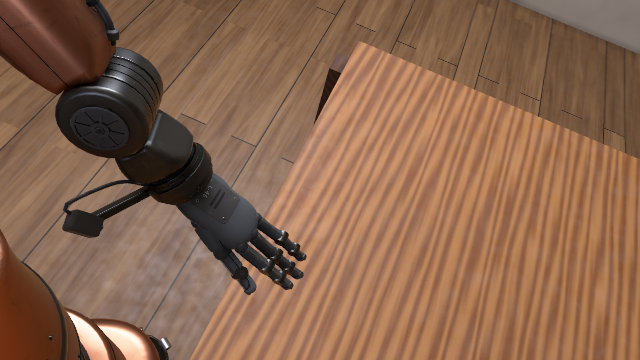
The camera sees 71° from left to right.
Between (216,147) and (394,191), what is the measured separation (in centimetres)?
106.3

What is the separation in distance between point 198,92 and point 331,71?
3.117 ft

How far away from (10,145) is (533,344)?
187.3 centimetres

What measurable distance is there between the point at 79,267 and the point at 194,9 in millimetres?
1399

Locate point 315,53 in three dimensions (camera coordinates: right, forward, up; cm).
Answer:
(-2.3, 227.8, 64.4)

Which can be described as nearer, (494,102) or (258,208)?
(494,102)

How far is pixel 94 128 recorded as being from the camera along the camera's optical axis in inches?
13.29

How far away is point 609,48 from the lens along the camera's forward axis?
2770mm

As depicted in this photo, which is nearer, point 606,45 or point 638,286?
point 638,286

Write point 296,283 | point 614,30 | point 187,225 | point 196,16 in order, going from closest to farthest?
point 296,283 < point 187,225 < point 196,16 < point 614,30

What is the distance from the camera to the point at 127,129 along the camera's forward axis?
34.1 centimetres

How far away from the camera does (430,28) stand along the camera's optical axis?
2.55 m

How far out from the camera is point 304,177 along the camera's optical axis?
1.00 metres

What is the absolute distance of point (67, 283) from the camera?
4.935 feet

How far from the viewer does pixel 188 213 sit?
1.398 ft

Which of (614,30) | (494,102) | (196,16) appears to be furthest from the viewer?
(614,30)

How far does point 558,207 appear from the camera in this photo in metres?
1.09

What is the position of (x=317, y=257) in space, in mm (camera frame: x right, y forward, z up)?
(-5, 910, -158)

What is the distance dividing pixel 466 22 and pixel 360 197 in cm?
205.5

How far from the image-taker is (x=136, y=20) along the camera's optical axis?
2.17 m

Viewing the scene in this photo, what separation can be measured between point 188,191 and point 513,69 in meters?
2.50

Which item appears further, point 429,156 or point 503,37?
point 503,37

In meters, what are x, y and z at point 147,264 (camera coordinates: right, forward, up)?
(-0.611, 1.585, -0.299)
